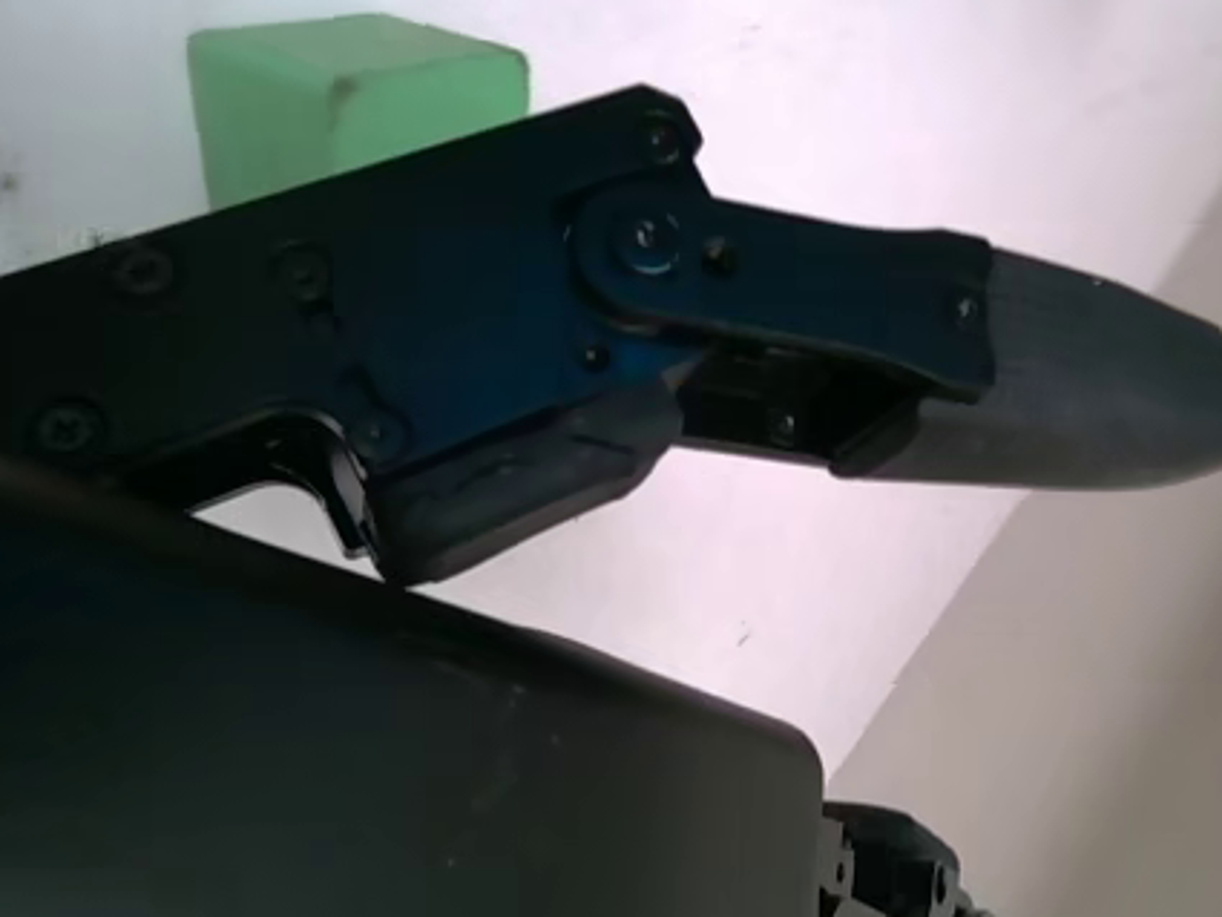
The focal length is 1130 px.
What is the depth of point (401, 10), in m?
0.258
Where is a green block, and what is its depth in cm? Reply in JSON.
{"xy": [303, 102], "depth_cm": 20.1}
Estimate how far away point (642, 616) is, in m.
0.438
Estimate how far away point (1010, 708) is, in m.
0.761
